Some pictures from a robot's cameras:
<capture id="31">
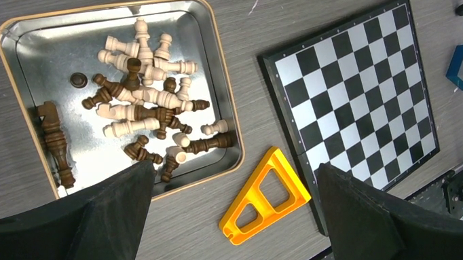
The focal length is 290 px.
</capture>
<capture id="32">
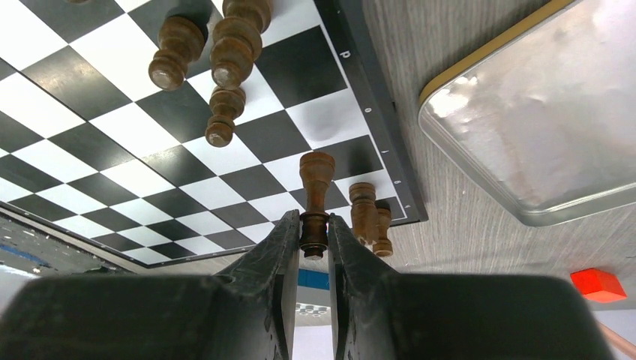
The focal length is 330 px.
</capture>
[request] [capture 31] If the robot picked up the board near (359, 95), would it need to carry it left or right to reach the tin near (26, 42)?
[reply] left
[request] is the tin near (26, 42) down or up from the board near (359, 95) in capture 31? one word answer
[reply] up
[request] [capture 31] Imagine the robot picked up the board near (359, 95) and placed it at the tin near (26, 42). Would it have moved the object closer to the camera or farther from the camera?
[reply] closer
